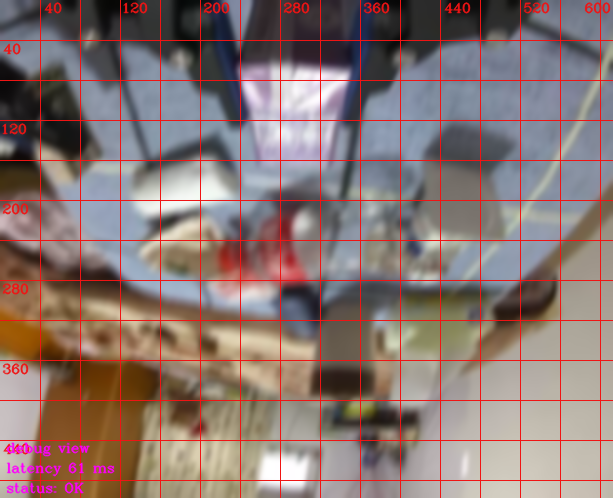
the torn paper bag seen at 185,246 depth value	0.311 m.
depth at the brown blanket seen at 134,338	0.999 m.
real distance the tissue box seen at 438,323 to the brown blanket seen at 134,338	1.038 m.
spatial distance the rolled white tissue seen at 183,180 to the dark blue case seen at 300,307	0.227 m.
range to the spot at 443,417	1.789 m.
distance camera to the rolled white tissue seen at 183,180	0.221 m.
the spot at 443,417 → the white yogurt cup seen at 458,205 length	2.178 m.
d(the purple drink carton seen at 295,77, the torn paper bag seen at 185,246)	0.265 m.
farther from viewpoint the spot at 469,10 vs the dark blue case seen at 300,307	The dark blue case seen at 300,307.
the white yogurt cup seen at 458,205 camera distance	0.184 m.
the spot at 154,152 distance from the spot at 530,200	0.323 m.
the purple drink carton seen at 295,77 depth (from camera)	0.081 m.
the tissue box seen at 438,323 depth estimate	0.363 m.
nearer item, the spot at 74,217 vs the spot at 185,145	The spot at 185,145.
